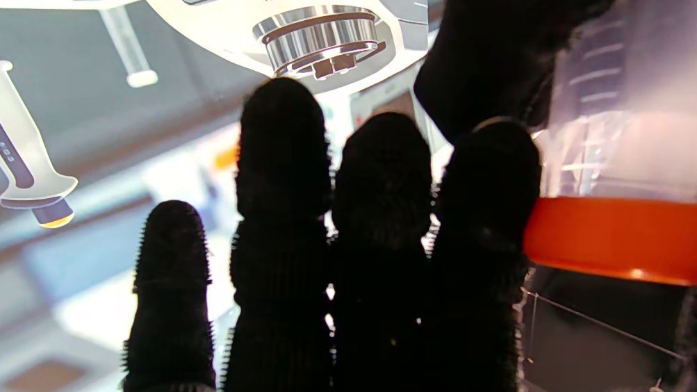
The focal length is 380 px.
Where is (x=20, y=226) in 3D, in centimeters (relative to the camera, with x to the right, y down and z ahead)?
(-39.9, 3.7, 46.2)

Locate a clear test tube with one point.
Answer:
(634, 101)

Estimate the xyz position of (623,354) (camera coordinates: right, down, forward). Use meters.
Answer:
(2.068, 1.188, 2.745)

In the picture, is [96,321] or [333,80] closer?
[96,321]

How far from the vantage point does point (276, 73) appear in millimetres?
668

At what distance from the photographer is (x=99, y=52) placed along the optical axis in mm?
491

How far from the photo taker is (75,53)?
1.555 feet

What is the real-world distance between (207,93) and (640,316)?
347.4cm

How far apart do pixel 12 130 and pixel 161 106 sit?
16.9cm

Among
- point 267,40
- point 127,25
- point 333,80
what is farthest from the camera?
point 333,80

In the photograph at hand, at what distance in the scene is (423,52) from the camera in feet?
3.27

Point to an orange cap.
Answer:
(628,240)

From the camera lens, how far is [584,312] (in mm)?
3007

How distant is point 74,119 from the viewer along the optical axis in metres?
0.48

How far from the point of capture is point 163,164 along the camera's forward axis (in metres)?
0.56

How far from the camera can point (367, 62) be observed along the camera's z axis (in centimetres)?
83.6

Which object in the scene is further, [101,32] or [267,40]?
[267,40]

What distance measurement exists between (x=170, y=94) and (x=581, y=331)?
3.44 m

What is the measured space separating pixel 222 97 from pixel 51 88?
0.21 meters
